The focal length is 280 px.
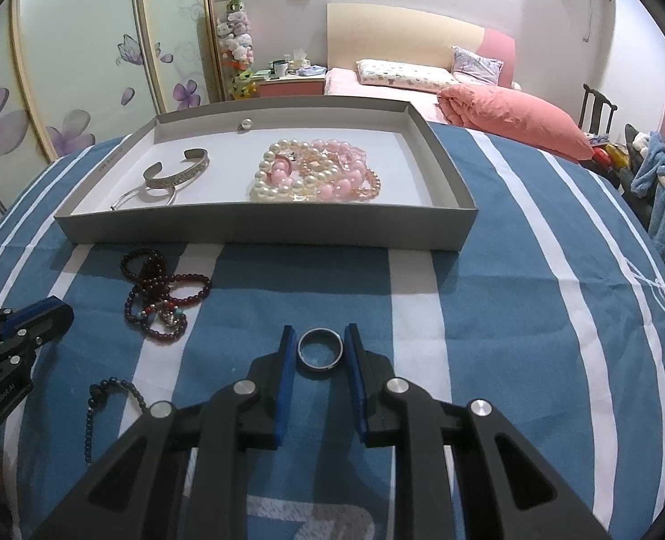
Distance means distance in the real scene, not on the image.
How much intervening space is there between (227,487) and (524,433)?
0.432 ft

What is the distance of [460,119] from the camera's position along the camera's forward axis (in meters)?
0.999

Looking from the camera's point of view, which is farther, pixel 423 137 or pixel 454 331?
pixel 423 137

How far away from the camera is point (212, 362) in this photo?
11.9 cm

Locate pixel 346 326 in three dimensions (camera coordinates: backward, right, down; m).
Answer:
(-0.133, 0.007, 0.027)

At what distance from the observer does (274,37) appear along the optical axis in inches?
57.68

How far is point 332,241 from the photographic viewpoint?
6.29 inches

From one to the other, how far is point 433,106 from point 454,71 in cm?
72.3

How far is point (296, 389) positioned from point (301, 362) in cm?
1.2

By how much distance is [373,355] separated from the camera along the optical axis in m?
0.098

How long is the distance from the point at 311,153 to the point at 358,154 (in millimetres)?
38

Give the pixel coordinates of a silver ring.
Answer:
(320, 355)

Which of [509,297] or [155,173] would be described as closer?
[509,297]

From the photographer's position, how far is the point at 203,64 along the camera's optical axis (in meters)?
1.418

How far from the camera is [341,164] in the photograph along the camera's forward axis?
0.205 metres

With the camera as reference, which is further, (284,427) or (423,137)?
(423,137)

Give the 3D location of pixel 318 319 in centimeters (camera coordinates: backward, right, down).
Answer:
(-13.5, -0.7, 2.4)

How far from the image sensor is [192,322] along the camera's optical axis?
0.431 feet
